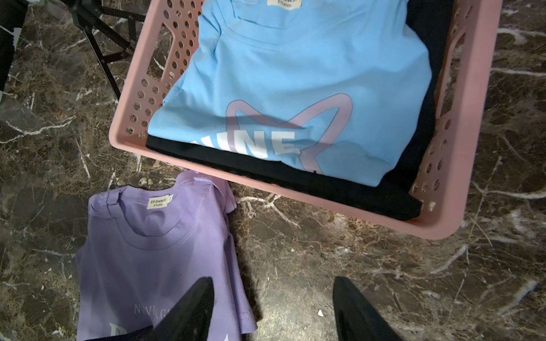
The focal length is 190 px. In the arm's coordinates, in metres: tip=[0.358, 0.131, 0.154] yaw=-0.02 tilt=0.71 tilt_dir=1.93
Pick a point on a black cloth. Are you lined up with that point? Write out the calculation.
Black cloth: at (387, 199)
Going straight down, the gripper lands at: (306, 244)
Gap right in the picture ≈ 0.071 m
Gap up in the picture ≈ 0.043 m
Picture right, in the arm's axes = (cos(yaw), sin(yaw)) = (cos(-0.02), sin(-0.02)) = (1.000, -0.020)
Picture up, in the arm's axes = (-sin(yaw), cos(yaw)) = (0.020, 1.000)
Move = gap right × picture right + gap up × picture up = 0.071 × (1.000, -0.020) + 0.043 × (0.020, 1.000) = (0.072, 0.042) m
Goal = tip + move = (0.358, 0.131) + (0.072, 0.042) = (0.430, 0.173) m
Distance to move = √(0.072² + 0.042²) = 0.083 m
Lined up (within 0.02 m)? 0.083 ≥ 0.02, so no
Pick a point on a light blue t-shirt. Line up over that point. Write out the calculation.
Light blue t-shirt: at (302, 87)
Going straight down, the gripper lands at: (306, 244)
Gap right in the picture ≈ 0.007 m, ignoring height (the point only appears left of the landing spot because of the viewpoint)
Gap up in the picture ≈ 0.155 m
Picture right, in the arm's axes = (cos(yaw), sin(yaw)) = (cos(-0.02), sin(-0.02)) = (1.000, -0.020)
Picture up, in the arm's axes = (-sin(yaw), cos(yaw)) = (0.020, 1.000)
Move = gap right × picture right + gap up × picture up = 0.007 × (1.000, -0.020) + 0.155 × (0.020, 1.000) = (0.010, 0.155) m
Goal = tip + move = (0.358, 0.131) + (0.010, 0.155) = (0.368, 0.286) m
Distance to move = √(0.010² + 0.155²) = 0.155 m
Lined up before the move (within 0.02 m)? 0.155 ≥ 0.02, so no
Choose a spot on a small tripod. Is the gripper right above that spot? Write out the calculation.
Small tripod: at (91, 22)
Going straight down, the gripper lands at: (306, 244)
Gap right in the picture ≈ -0.290 m
Gap up in the picture ≈ 0.285 m
Picture right, in the arm's axes = (cos(yaw), sin(yaw)) = (cos(-0.02), sin(-0.02)) = (1.000, -0.020)
Picture up, in the arm's axes = (-sin(yaw), cos(yaw)) = (0.020, 1.000)
Move = gap right × picture right + gap up × picture up = -0.290 × (1.000, -0.020) + 0.285 × (0.020, 1.000) = (-0.284, 0.291) m
Goal = tip + move = (0.358, 0.131) + (-0.284, 0.291) = (0.074, 0.422) m
Distance to move = √((-0.284)² + 0.291²) = 0.407 m
Lined up (within 0.02 m)? 0.407 ≥ 0.02, so no
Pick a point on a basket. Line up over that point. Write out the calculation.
Basket: at (440, 187)
Going straight down, the gripper lands at: (306, 244)
Gap right in the picture ≈ 0.105 m
Gap up in the picture ≈ 0.051 m
Picture right, in the arm's axes = (cos(yaw), sin(yaw)) = (cos(-0.02), sin(-0.02)) = (1.000, -0.020)
Picture up, in the arm's axes = (-sin(yaw), cos(yaw)) = (0.020, 1.000)
Move = gap right × picture right + gap up × picture up = 0.105 × (1.000, -0.020) + 0.051 × (0.020, 1.000) = (0.106, 0.049) m
Goal = tip + move = (0.358, 0.131) + (0.106, 0.049) = (0.464, 0.180) m
Distance to move = √(0.106² + 0.049²) = 0.117 m
Lined up before the move (within 0.02 m)? 0.117 ≥ 0.02, so no
